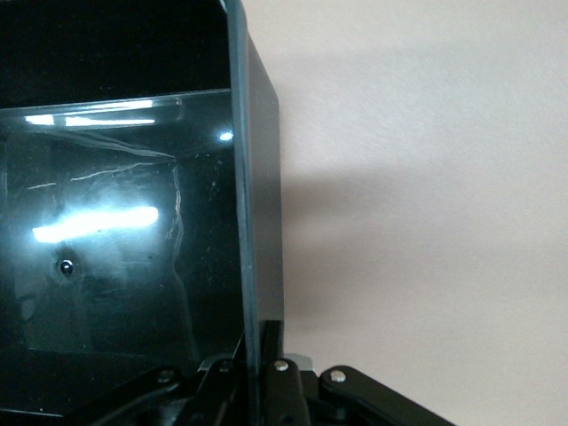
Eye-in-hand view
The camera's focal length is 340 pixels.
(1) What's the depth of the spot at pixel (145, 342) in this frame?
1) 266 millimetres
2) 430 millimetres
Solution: 1) 266 millimetres
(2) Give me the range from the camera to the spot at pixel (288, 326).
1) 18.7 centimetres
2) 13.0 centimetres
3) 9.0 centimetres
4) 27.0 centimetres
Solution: 4) 27.0 centimetres
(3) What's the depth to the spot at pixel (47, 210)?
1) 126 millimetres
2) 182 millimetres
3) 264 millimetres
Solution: 3) 264 millimetres
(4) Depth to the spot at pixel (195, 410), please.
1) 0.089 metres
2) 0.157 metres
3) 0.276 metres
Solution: 1) 0.089 metres
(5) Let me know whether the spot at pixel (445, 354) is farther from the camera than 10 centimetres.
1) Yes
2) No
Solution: 1) Yes
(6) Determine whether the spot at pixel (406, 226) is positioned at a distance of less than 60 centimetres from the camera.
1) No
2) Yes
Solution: 2) Yes
